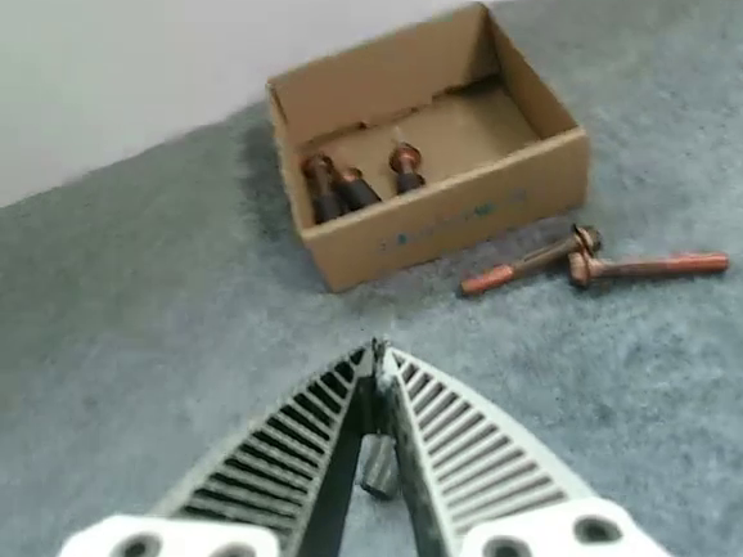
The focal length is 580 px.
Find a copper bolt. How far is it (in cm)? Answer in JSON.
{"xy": [586, 268], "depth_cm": 28.4}
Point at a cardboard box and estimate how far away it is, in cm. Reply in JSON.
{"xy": [446, 79], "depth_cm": 40.0}
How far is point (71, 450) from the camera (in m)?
0.300
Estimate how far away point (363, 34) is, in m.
0.456
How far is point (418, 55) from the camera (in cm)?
38.8
